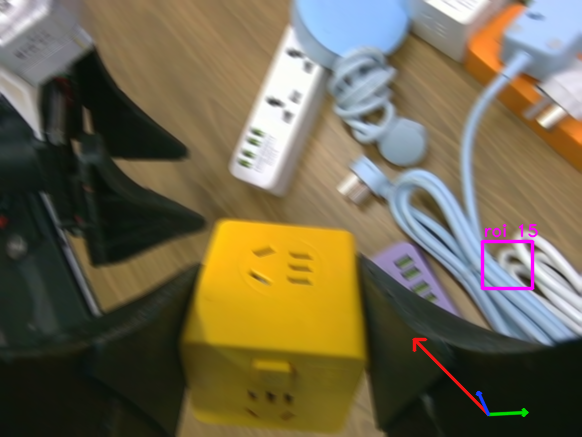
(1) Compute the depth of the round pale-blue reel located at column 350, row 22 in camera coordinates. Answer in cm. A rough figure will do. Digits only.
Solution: 30
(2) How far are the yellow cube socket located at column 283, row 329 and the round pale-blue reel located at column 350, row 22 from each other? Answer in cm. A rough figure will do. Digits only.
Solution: 28
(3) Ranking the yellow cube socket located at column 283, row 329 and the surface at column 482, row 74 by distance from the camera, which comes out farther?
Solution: surface at column 482, row 74
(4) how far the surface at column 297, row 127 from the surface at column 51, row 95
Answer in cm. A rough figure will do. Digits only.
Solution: 19
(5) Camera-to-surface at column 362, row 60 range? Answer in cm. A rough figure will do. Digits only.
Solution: 29
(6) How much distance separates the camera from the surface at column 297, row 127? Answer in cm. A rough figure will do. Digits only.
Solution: 32
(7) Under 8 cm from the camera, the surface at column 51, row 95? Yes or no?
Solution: No
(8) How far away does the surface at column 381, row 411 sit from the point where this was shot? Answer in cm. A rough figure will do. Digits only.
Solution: 11
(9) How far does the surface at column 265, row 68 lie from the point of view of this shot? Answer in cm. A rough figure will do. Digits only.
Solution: 38
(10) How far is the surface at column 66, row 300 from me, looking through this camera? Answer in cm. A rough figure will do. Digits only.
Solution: 42
